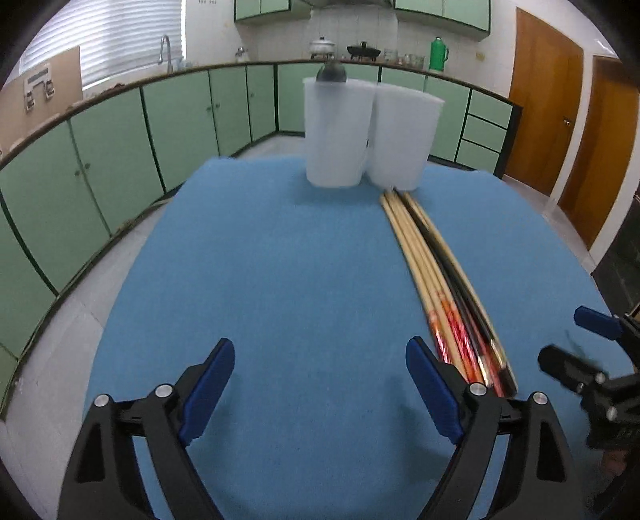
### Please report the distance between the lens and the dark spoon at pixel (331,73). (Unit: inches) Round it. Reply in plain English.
The dark spoon at pixel (331,73) appears at a camera distance of 7 inches.

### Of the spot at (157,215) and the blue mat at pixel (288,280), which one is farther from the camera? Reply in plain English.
As for the blue mat at pixel (288,280) and the spot at (157,215), the farther away is the spot at (157,215).

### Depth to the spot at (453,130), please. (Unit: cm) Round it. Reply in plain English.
The distance between the lens and the spot at (453,130) is 151 centimetres.

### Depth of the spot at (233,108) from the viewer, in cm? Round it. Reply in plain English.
Looking through the camera, the spot at (233,108) is about 142 centimetres away.

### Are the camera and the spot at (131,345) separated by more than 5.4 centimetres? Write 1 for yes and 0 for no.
1

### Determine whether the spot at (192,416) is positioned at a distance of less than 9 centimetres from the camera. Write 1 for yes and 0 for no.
1

